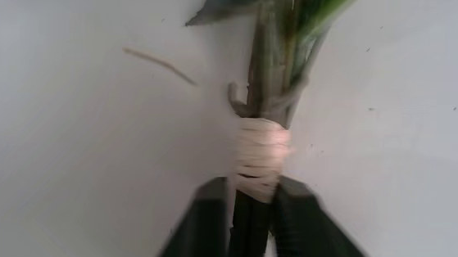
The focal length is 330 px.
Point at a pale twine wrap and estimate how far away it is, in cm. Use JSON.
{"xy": [258, 155], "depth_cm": 8.7}
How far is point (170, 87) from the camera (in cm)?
11.6
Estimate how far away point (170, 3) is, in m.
0.12
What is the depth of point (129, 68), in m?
0.12
